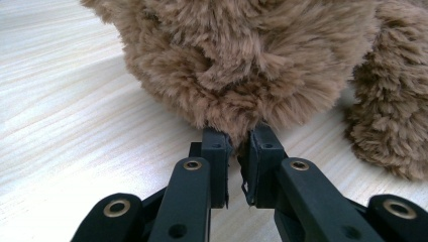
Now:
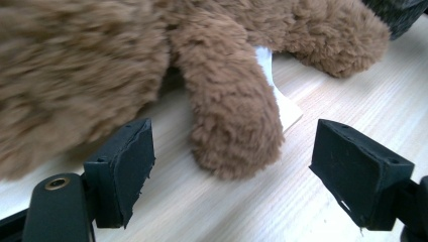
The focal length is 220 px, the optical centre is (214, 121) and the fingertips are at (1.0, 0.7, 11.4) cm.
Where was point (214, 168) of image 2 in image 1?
[398, 165]
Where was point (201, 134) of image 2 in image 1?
[388, 124]
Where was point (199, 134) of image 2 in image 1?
[384, 124]
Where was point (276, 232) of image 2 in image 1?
out of view
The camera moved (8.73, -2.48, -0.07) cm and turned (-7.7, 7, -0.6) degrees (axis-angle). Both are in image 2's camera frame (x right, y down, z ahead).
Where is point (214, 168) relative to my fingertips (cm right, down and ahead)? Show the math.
In image 1: (398, 165)
Lens distortion: small
With the camera's turn undone = (398, 165) rotated by (7.7, -7, 0.6) degrees = (354, 134)
Shift in x = 354 - 214 = 140 px
Pixels from centre = 354 - 214 = 140 px
Depth = (focal length * move right - pixels from centre * move ahead) / shift = (220 * 8.73 - 140 * (-0.07)) / 140 = (1920.6 - (-9.8)) / 140 = 1930.4 / 140 = 13.8 cm
Right of the camera = (x - centre x) * depth / focal length = (214 - 214) * 13.8 / 220 = 0.0 cm
Down from the camera = (y - centre y) * depth / focal length = (168 - 121) * 13.8 / 220 = 2.9 cm
From the fingertips = (right, down, depth) - fingertips = (0.0, 2.9, 13.8) - (1.0, 0.7, 11.4) = (-1.0, 2.2, 2.4) cm
Between the fingers? no
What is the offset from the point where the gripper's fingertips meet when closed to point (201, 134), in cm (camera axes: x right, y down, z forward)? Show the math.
In image 1: (388, 124)
Lens distortion: small
With the camera's turn undone = (388, 124) rotated by (7.7, -7, 0.6) degrees = (349, 97)
Shift in x = 349 - 201 = 148 px
Pixels from centre = 349 - 214 = 135 px
Depth = (focal length * move right - pixels from centre * move ahead) / shift = (220 * 8.73 - 135 * (-0.07)) / 148 = (1920.6 - (-9.45)) / 148 = 1930.05 / 148 = 13.0 cm
Right of the camera = (x - centre x) * depth / focal length = (201 - 214) * 13.0 / 220 = -0.8 cm
Down from the camera = (y - centre y) * depth / focal length = (134 - 121) * 13.0 / 220 = 0.8 cm
From the fingertips = (right, down, depth) - fingertips = (-0.8, 0.8, 13.0) - (1.0, 0.7, 11.4) = (-1.8, 0.1, 1.6) cm
Between the fingers? no
